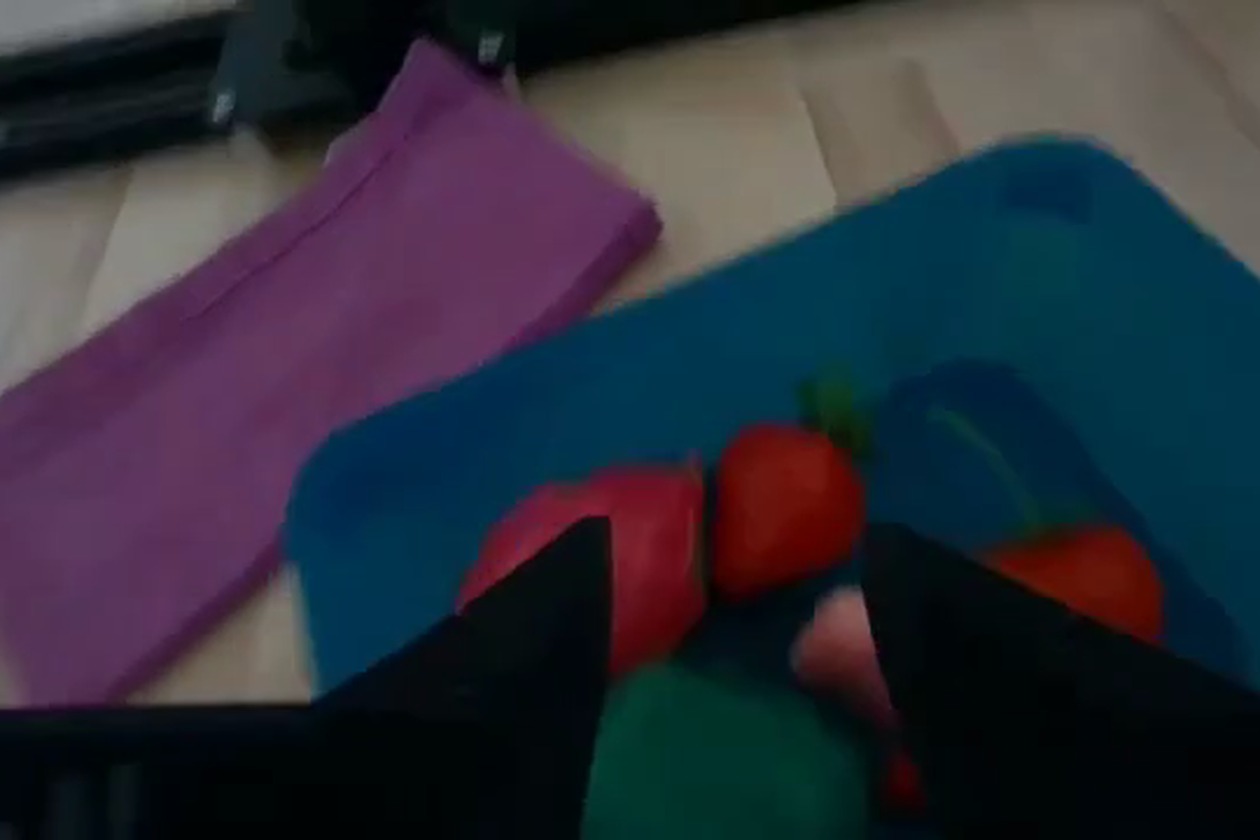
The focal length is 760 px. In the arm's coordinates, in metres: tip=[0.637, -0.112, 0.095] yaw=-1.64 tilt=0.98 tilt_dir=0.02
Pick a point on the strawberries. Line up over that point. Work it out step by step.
Strawberries: pixel (787, 502)
Going straight down, the gripper lands at: (760, 692)
Error right in the image: about 0.009 m
Error up in the image: about 0.032 m
Image right, in the arm's axes = (cos(yaw), sin(yaw)) = (cos(-1.64), sin(-1.64)) = (-0.069, -0.998)
Image up, in the arm's axes = (-sin(yaw), cos(yaw)) = (0.998, -0.069)
Move = error right * image right + error up * image up = 0.009 * (-0.069, -0.998) + 0.032 * (0.998, -0.069) = (0.031, -0.011) m
Target = tip + move = (0.637, -0.112) + (0.031, -0.011) = (0.668, -0.123) m
Distance to move = sqrt(0.031^2 + (-0.011)^2) = 0.033 m
Lined up before the move (within 0.02 m)? 0.033 >= 0.02, so no
